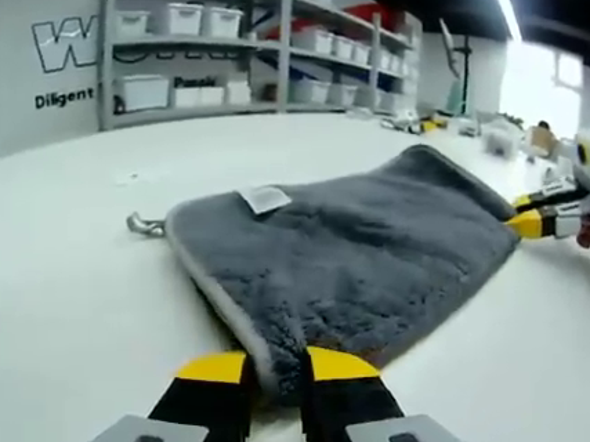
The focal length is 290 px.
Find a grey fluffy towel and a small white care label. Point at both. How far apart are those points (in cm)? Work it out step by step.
Grey fluffy towel: at (354, 270), depth: about 16.4 cm
Small white care label: at (264, 198), depth: about 21.5 cm
Offset in the image plane: about 7.0 cm
Depth offset = 21.5 - 16.4 = 5.1 cm
Distance = sqrt(offset in the image plane^2 + depth offset^2) = sqrt(7.0^2 + 5.1^2) = 8.7 cm
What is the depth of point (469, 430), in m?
0.08
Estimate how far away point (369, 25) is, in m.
2.90
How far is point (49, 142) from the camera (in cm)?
187.4
